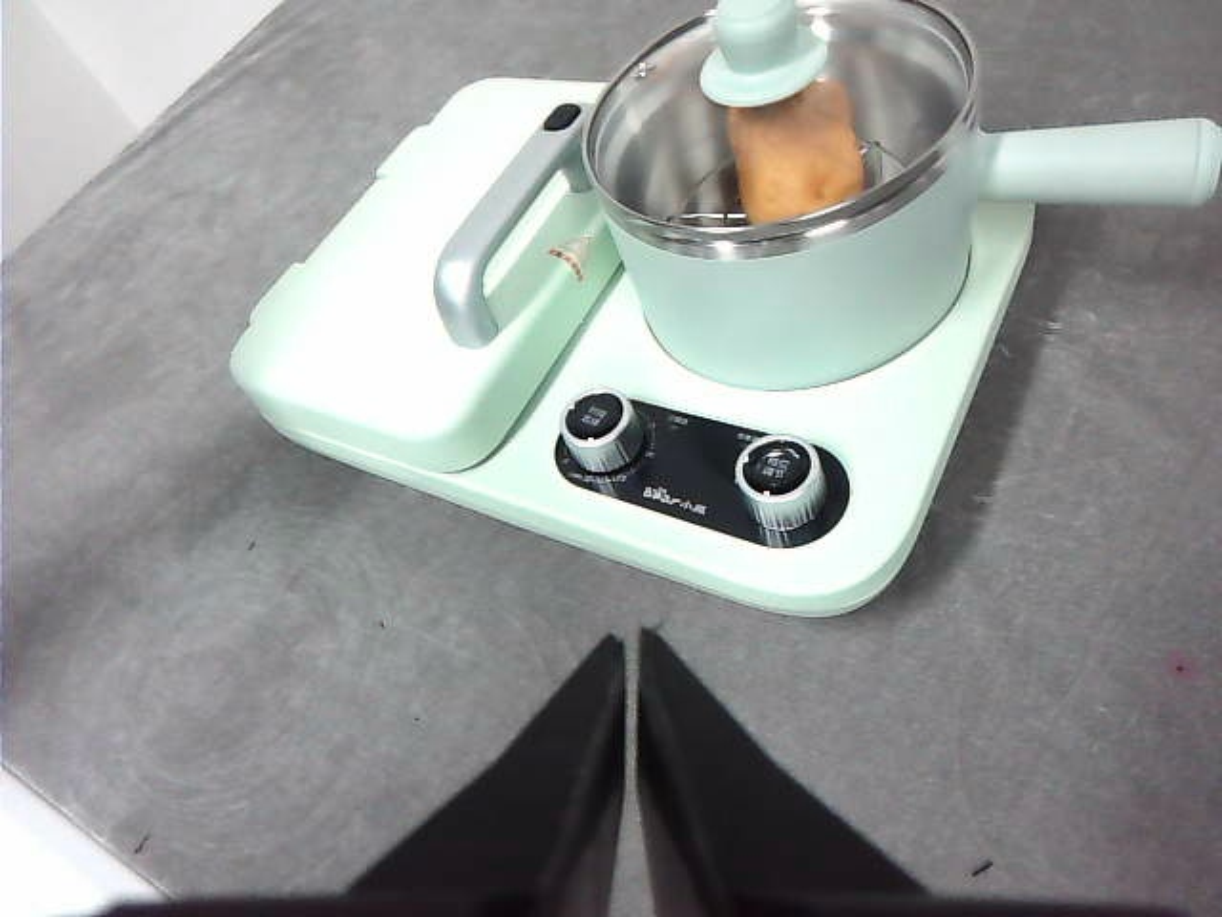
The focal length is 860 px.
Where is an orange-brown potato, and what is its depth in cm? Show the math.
Position in the image: (795, 144)
Edge pixels: (738, 163), (856, 138)
Size in pixels = √((856 - 738)² + (163 - 138)²) = 121 px
Actual size ≈ 4.8 cm
Distance from the camera = focal length × actual size / size in pixels = 860 × 4.8 / 121 = 34.1 cm
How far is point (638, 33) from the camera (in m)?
0.70
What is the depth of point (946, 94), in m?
0.33
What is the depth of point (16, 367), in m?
0.67
